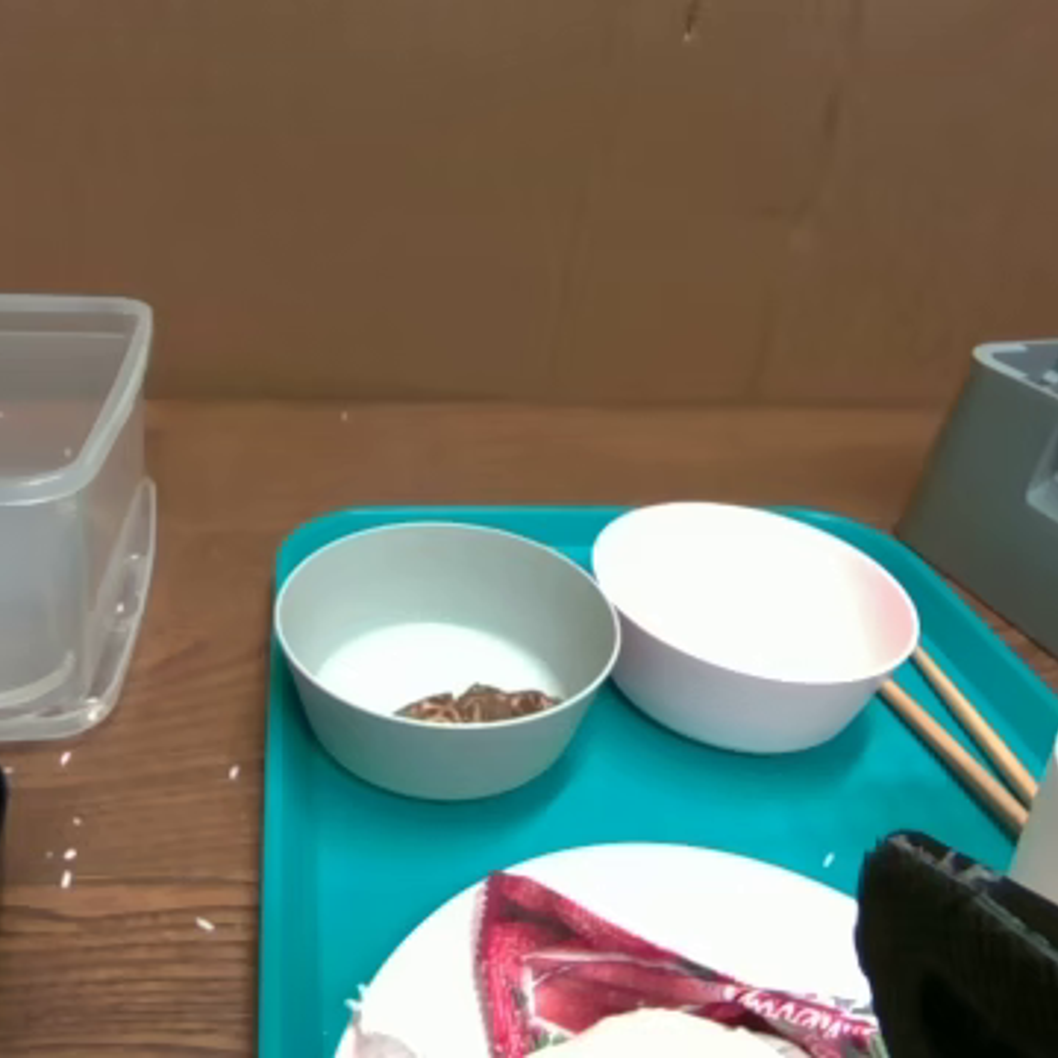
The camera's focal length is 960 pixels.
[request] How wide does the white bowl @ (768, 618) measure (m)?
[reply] 0.109 m
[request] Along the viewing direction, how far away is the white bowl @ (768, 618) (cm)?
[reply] 40.2 cm
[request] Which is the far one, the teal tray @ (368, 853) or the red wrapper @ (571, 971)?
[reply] The teal tray
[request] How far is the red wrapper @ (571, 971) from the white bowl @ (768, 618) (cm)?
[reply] 20.6 cm
